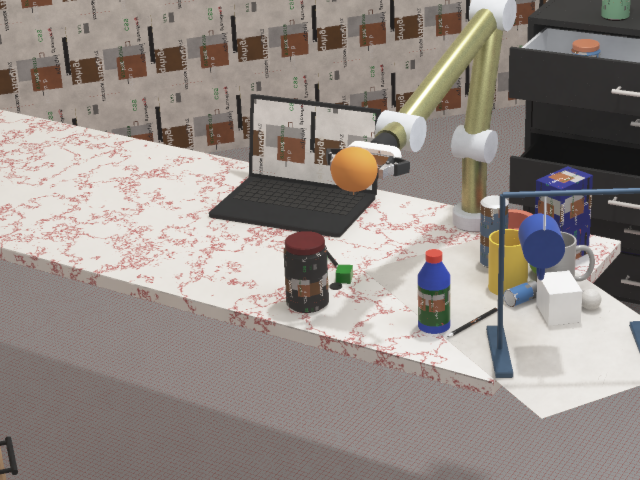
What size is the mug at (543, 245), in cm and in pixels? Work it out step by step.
Actual size ≈ 9.6 cm
Edges: (529, 216), (553, 265)
Size in the image = √((553 − 529)² + (265 − 216)²) = 55 px
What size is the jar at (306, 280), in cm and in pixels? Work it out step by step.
Actual size ≈ 14.8 cm
Edges: (304, 231), (308, 312)
Size in the image = √((308 − 304)² + (312 − 231)²) = 81 px
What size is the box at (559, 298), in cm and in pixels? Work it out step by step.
Actual size ≈ 9.7 cm
Edges: (559, 272), (559, 324)
Size in the image = 324 − 272 = 52 px
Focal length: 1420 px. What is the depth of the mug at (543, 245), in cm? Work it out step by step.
Distance = focal length × actual size / size in the image = 1420 × 9.6 / 55 = 247.9 cm
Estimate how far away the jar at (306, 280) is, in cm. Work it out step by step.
Distance = focal length × actual size / size in the image = 1420 × 14.8 / 81 = 259.5 cm
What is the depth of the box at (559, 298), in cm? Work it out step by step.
Distance = focal length × actual size / size in the image = 1420 × 9.7 / 52 = 264.9 cm
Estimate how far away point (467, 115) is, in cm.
282.3
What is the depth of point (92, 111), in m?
4.970
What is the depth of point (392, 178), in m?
4.897
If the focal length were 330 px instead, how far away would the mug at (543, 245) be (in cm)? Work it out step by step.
Distance = focal length × actual size / size in the image = 330 × 9.6 / 55 = 57.6 cm
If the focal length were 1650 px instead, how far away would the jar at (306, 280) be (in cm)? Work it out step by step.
Distance = focal length × actual size / size in the image = 1650 × 14.8 / 81 = 301.5 cm
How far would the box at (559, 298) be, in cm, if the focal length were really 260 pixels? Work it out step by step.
Distance = focal length × actual size / size in the image = 260 × 9.7 / 52 = 48.5 cm
